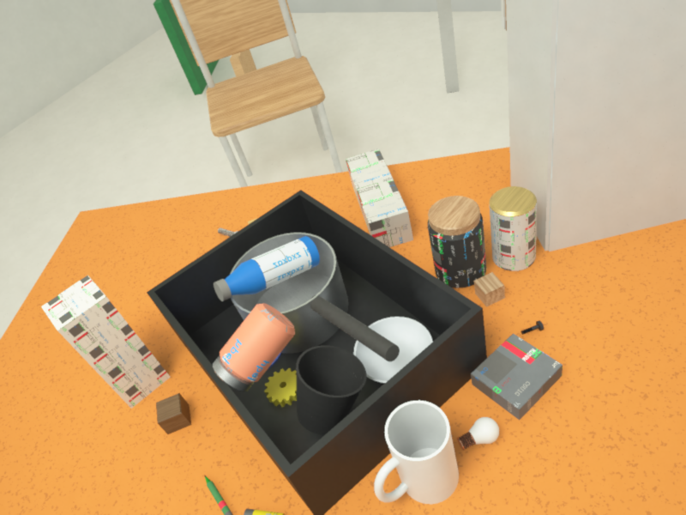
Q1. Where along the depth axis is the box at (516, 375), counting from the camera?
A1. 702 millimeters

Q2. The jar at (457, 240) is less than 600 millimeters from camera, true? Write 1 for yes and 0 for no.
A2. 0

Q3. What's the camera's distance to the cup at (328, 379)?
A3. 750 millimeters

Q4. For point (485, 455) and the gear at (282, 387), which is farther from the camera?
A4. the gear at (282, 387)

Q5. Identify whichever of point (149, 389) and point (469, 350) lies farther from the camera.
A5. point (149, 389)

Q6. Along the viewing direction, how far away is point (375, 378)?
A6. 743 millimeters

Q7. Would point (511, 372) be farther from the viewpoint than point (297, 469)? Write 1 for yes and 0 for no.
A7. 1

